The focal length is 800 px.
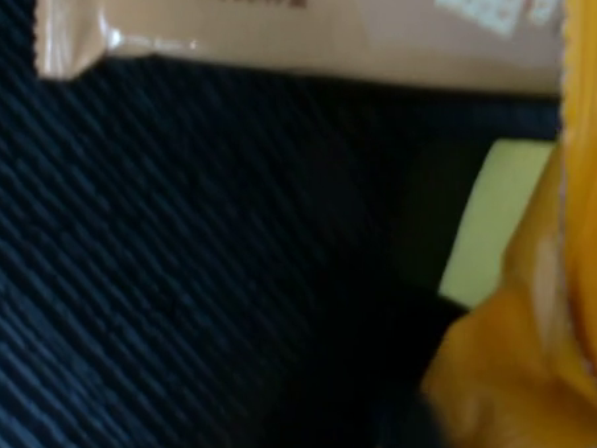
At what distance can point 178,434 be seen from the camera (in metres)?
0.169

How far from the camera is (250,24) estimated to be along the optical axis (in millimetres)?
147

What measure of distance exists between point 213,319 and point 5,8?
0.241ft

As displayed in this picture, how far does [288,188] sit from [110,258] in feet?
0.131

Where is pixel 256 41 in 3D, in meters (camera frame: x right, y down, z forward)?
(-0.008, -0.034, 0.148)

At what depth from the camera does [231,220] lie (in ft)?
0.547

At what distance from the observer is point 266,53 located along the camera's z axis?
0.149 meters

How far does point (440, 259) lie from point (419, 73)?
44 millimetres

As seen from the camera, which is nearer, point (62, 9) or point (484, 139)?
point (62, 9)

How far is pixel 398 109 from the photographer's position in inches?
6.85

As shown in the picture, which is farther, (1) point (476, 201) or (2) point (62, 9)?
(1) point (476, 201)

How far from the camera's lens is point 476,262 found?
0.178 metres

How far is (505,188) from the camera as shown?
17.6 centimetres

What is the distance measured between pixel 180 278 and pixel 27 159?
3.9cm

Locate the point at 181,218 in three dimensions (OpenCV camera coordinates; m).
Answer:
(-0.024, -0.001, 0.164)

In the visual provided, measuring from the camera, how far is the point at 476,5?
0.521 feet

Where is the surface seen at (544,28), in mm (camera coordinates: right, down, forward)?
(49, -39, 163)

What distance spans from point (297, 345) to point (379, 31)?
6.8cm

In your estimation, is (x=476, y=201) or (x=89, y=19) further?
(x=476, y=201)

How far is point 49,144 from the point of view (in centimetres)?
15.4

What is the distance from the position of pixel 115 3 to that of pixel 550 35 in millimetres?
85
